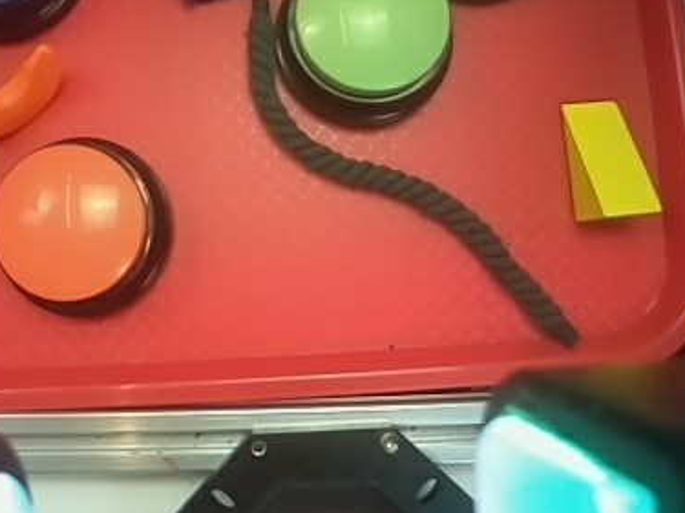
What's the range from the camera to the point at x=415, y=499?
Looks like 0.282 m.
please estimate depth for the point at x=674, y=94
Looks like 0.320 m.
In this photo, does the yellow wedge block lie less than 0.7 m from the point the shot was taken from?
Yes.
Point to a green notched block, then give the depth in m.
The camera can't see the green notched block from here.
So how far away from us is the red plastic tray at x=262, y=336 in this picture?
0.305 m.
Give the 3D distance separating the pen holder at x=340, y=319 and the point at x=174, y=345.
I don't see a pen holder.
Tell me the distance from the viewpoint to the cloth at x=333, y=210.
This photo doesn't show any cloth.
